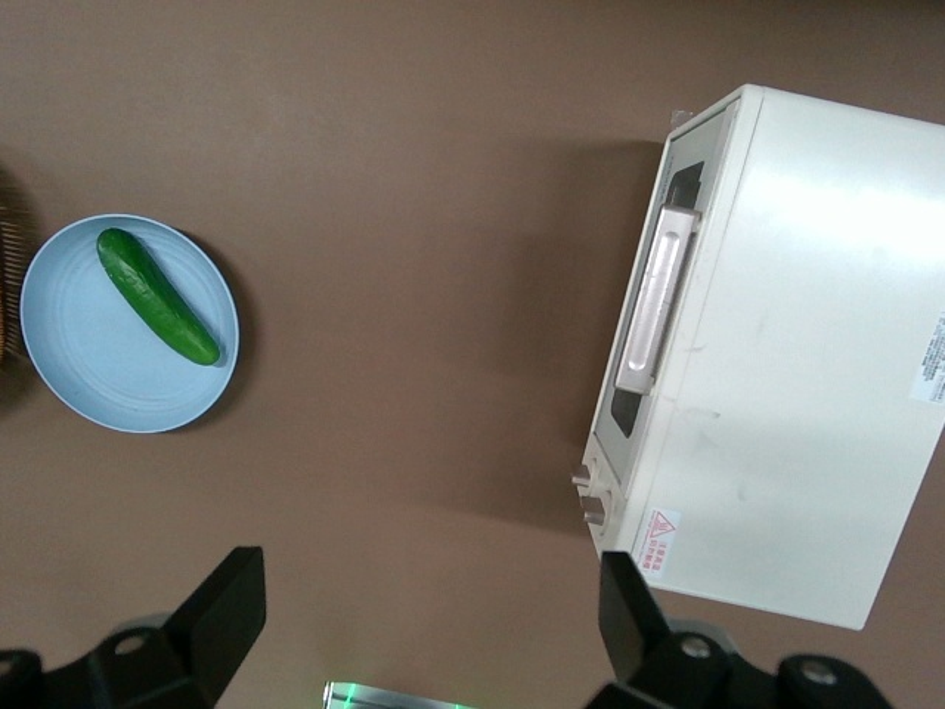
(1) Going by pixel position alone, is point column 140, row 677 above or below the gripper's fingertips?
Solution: below
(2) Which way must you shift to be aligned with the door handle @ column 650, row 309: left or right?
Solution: right
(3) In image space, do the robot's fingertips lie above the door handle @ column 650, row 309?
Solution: no
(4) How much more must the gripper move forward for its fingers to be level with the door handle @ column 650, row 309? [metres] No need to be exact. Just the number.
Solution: 0.26
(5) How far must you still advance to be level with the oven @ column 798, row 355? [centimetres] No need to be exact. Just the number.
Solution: 24
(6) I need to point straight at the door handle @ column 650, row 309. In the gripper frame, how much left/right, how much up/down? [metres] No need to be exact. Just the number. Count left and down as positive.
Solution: [-0.13, -0.05]
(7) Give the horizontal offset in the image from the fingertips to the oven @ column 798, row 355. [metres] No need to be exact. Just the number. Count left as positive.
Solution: -0.23
